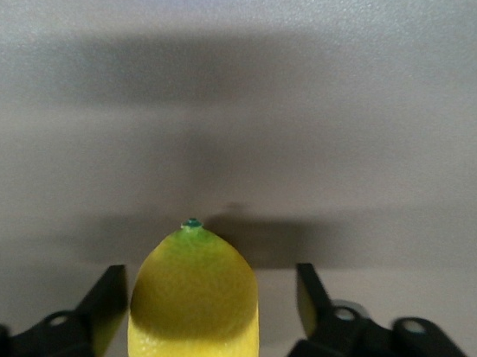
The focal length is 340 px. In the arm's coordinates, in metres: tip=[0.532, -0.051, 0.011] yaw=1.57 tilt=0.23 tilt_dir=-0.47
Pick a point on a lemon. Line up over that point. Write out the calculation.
Lemon: at (194, 296)
Going straight down, the gripper lands at: (212, 272)
Offset right in the image ≈ -0.002 m
Offset up in the image ≈ 0.013 m, after correcting for the viewing angle (in raw pixels, the point is below the landing spot)
Image right, in the arm's axes = (cos(yaw), sin(yaw)) = (cos(1.57), sin(1.57)) = (0.001, 1.000)
Image up, in the arm's axes = (-sin(yaw), cos(yaw)) = (-1.000, 0.001)
Move = offset right × image right + offset up × image up = -0.002 × (0.001, 1.000) + 0.013 × (-1.000, 0.001) = (-0.013, -0.002) m
New position = tip + move = (0.532, -0.051) + (-0.013, -0.002) = (0.519, -0.053) m
Distance to move = √((-0.013)² + (-0.002)²) = 0.013 m
Lined up before the move (within 0.02 m)? 0.013 < 0.02, so yes
